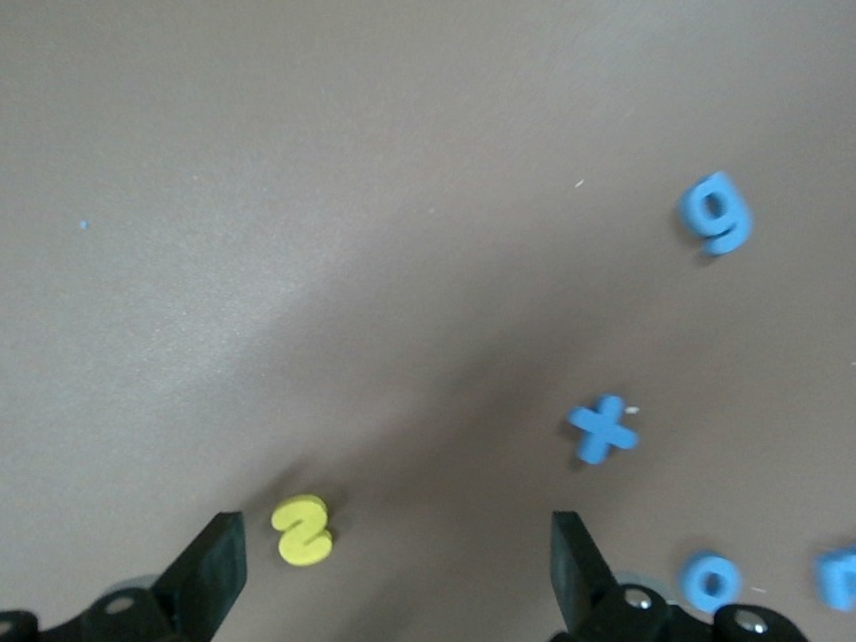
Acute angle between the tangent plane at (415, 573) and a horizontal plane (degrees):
0
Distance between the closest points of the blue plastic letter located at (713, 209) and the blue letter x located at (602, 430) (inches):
3.1
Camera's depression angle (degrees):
81
